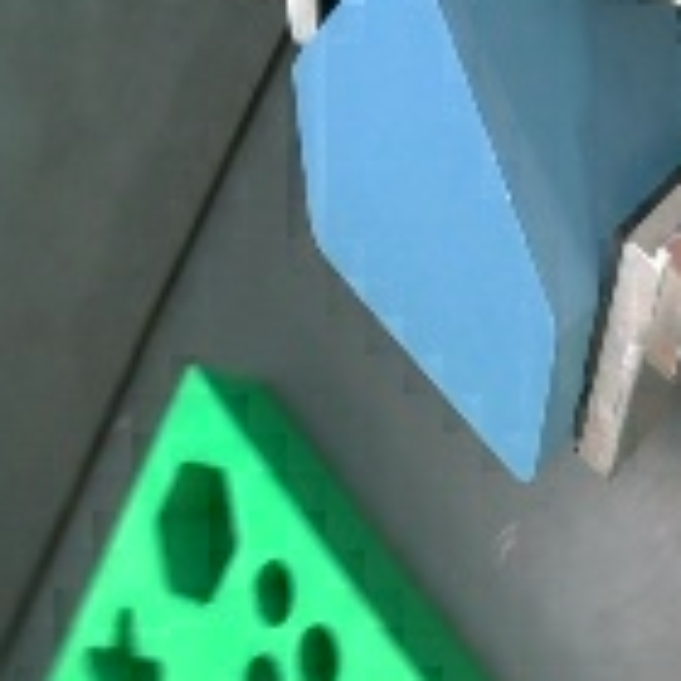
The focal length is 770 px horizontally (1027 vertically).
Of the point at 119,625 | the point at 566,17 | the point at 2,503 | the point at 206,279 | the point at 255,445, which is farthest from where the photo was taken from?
the point at 2,503

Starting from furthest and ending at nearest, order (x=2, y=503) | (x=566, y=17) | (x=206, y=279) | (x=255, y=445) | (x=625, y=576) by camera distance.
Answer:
(x=2, y=503)
(x=206, y=279)
(x=255, y=445)
(x=625, y=576)
(x=566, y=17)

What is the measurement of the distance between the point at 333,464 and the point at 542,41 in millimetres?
281

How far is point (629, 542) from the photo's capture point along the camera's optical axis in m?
0.295

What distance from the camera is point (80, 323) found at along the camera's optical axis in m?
0.463

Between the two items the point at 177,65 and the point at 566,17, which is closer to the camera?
the point at 566,17

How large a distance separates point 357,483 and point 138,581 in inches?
4.48

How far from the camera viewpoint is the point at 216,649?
348 mm

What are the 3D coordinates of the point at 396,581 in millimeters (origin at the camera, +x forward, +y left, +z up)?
(340, -25, -82)

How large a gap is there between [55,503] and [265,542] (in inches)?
8.20

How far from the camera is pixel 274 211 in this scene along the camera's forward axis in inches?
16.84

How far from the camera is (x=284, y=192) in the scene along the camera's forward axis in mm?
426

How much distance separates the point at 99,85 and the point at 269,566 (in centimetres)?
21.8

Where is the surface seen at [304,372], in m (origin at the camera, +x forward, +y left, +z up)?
(0.403, 0.018, -0.013)

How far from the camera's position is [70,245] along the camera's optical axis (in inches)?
17.73

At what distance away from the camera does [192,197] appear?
1.470 ft

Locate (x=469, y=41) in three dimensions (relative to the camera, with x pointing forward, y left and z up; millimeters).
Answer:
(113, -19, 33)

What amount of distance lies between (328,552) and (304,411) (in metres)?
0.089

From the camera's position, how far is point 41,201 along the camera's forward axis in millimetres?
443

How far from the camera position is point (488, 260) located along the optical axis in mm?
122

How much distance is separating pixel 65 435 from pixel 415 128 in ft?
1.317

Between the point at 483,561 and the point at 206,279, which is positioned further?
the point at 206,279

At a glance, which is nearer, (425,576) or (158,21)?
(425,576)
